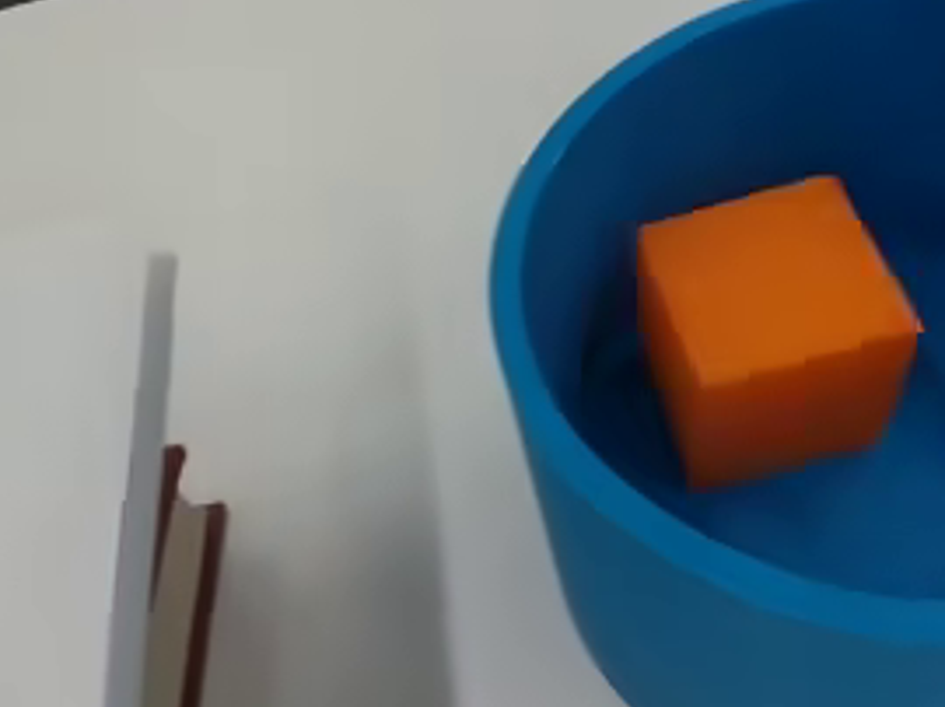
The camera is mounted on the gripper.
To grasp the orange cube, the gripper must open about 66 millimetres.
The estimated depth of the orange cube from the camera is 250 millimetres.
